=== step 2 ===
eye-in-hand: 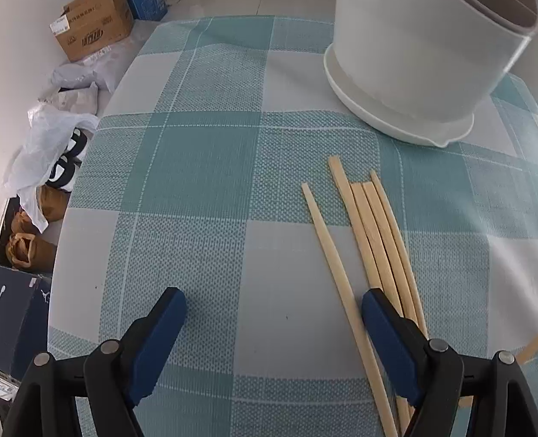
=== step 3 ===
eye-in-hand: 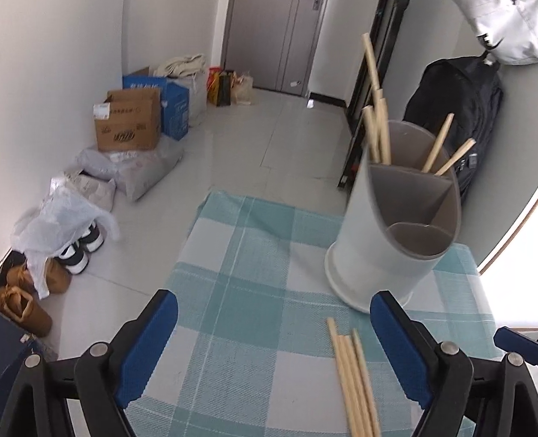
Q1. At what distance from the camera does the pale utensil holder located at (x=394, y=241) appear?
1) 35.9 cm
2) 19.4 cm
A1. 2

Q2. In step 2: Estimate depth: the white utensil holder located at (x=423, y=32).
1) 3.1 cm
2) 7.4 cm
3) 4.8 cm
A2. 2

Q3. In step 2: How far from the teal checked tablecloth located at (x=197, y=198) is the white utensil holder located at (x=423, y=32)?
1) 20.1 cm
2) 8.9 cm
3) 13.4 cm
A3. 3

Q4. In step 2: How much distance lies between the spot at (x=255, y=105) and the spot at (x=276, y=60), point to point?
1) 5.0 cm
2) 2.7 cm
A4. 1

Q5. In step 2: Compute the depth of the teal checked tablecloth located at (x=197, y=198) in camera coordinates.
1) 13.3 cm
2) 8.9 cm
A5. 1

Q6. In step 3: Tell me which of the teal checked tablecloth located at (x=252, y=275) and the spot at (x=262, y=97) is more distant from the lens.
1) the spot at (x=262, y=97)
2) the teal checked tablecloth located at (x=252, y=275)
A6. 1

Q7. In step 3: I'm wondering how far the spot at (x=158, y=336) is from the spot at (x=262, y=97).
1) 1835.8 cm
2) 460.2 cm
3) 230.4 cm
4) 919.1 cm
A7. 3

